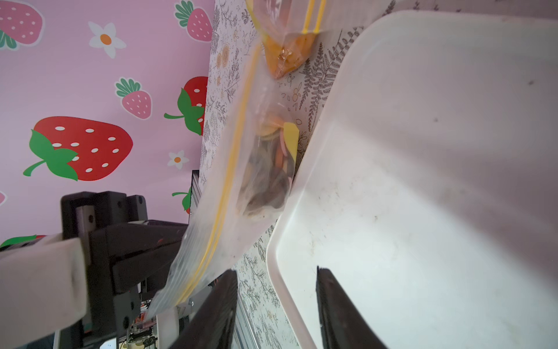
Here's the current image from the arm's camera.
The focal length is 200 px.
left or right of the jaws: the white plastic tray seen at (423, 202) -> For alignment with the white plastic tray seen at (423, 202), the direction of travel is right.
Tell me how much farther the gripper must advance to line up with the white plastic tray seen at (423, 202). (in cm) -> Moving straight along its axis, the tool tip reaches the level of the white plastic tray seen at (423, 202) after 3.6 centimeters.
